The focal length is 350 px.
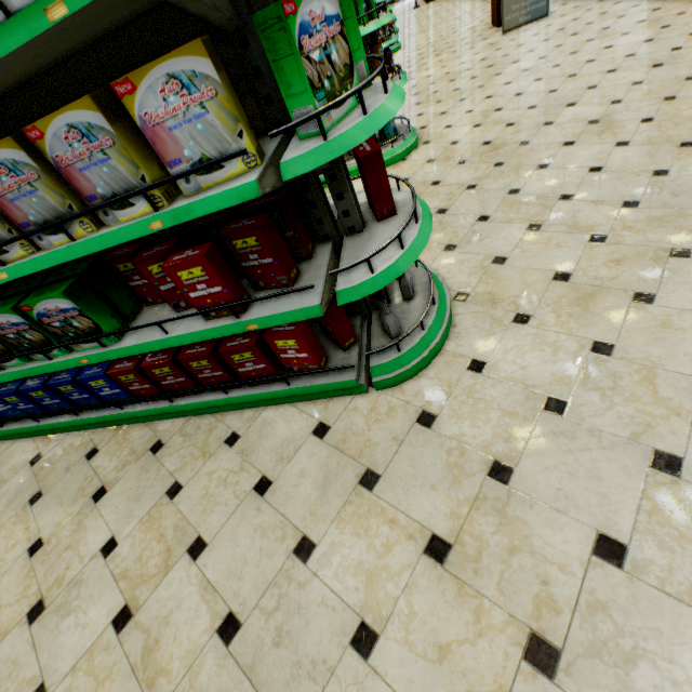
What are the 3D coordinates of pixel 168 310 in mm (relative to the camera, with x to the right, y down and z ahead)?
(-1084, -214, 2109)

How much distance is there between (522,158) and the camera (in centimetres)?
342

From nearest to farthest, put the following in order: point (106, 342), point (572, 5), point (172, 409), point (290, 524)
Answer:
1. point (290, 524)
2. point (106, 342)
3. point (172, 409)
4. point (572, 5)

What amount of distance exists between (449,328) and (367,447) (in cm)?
93

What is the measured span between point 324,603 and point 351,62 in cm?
224

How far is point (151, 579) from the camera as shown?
5.90ft

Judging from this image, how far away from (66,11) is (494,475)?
215 centimetres

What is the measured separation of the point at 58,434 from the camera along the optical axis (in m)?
2.93

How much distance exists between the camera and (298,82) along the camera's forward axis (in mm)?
1228

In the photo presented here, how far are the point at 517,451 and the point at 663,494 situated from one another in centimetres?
52

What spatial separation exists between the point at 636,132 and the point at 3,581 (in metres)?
5.79

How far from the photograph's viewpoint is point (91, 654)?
1649 mm

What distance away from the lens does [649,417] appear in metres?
1.53

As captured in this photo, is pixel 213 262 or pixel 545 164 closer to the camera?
pixel 213 262

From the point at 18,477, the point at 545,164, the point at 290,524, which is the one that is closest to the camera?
the point at 290,524

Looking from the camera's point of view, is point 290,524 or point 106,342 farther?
point 106,342

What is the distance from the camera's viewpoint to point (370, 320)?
249 cm

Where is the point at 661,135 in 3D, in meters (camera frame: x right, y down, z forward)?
(2.65, -1.77, 2.90)

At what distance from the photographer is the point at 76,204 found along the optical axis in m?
1.42

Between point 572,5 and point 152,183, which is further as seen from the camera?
point 572,5

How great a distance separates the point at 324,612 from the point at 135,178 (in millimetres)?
1892

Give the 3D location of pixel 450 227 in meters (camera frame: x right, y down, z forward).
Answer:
(0.92, -1.04, 3.04)

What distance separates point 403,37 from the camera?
434 inches
